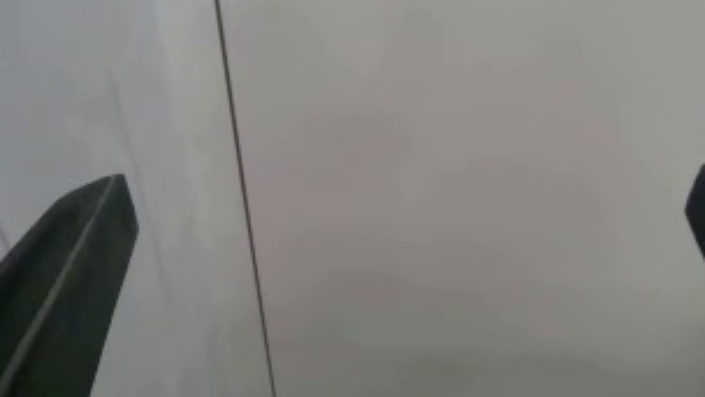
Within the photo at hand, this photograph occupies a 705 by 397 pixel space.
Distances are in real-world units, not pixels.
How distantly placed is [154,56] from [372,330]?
0.28 m

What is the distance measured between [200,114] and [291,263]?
13.4 cm

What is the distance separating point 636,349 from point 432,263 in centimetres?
20.2

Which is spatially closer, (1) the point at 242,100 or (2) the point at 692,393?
(1) the point at 242,100

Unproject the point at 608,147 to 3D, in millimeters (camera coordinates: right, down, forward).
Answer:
(154, -30, 455)

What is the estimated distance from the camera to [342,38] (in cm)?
39.8

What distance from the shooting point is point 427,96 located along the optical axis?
1.393 feet

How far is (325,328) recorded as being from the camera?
0.57 metres

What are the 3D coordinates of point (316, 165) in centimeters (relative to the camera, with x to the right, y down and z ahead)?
(-2.2, -1.9, 45.8)

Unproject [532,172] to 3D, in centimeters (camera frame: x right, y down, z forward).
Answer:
(11.1, -1.5, 46.6)

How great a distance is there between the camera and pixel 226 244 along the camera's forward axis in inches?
19.79

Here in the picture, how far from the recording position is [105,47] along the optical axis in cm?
30.5

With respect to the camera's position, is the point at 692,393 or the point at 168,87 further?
the point at 692,393

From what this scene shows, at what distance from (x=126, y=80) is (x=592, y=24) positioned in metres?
0.24

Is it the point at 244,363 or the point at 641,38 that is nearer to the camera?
the point at 641,38

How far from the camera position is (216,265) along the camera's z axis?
1.696 feet

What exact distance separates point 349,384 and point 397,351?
0.195ft

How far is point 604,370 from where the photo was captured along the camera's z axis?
614 mm

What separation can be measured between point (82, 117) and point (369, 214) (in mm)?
235

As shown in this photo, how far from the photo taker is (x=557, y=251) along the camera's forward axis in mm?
517

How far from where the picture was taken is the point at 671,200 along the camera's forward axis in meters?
0.49
